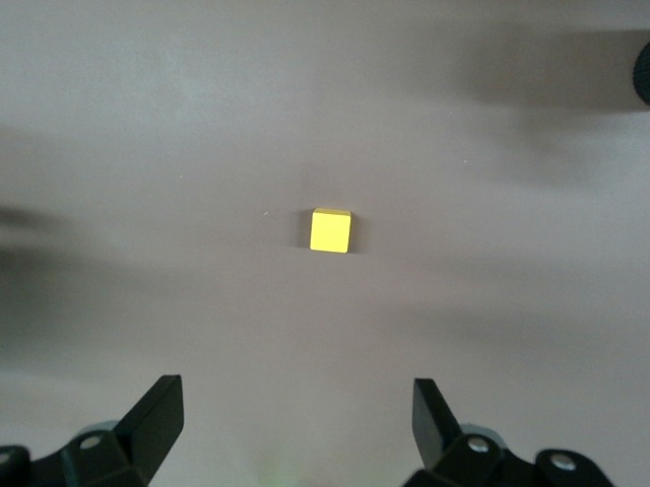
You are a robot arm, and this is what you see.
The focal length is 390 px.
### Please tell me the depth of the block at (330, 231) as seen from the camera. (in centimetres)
51.5 centimetres

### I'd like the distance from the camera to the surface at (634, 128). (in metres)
0.505 metres

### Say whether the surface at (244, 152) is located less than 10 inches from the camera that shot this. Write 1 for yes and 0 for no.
0

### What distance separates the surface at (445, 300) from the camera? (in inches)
22.6 inches

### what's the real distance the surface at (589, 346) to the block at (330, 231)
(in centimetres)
42.3 centimetres

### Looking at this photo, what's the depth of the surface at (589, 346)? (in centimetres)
57.6 centimetres

